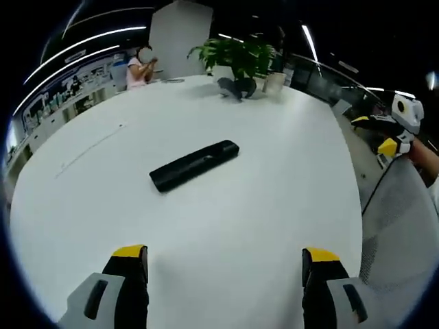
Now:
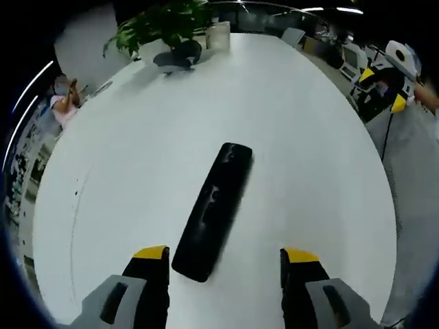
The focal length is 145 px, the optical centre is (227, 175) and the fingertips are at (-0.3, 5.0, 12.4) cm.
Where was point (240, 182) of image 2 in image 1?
[219, 161]
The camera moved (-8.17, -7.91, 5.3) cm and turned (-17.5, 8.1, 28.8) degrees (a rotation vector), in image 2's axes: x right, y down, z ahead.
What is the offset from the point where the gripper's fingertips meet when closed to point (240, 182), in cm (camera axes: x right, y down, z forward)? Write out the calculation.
Same point in image 1: (219, 161)
Lens distortion: small
Without the rotation = (219, 161) rotated by (17.5, -8.1, -28.8) degrees = (179, 126)
Shift in x = 179 - 240 = -61 px
Pixels from centre = 179 - 227 = -48 px
Depth = (focal length * move right - pixels from centre * move ahead) / shift = (145 * (-8.17) - (-48) * 5.3) / (-61) = (-1184.65 - (-254.4)) / (-61) = -930.25 / (-61) = 15.2 cm
Right of the camera = (x - centre x) * depth / focal length = (240 - 227) * 15.2 / 145 = 1.4 cm
Down from the camera = (y - centre y) * depth / focal length = (182 - 175) * 15.2 / 145 = 0.7 cm
From the fingertips = (right, down, depth) - fingertips = (1.4, 0.7, 15.2) - (-0.3, 5.0, 12.4) = (1.7, -4.3, 2.8) cm
Between the fingers? no
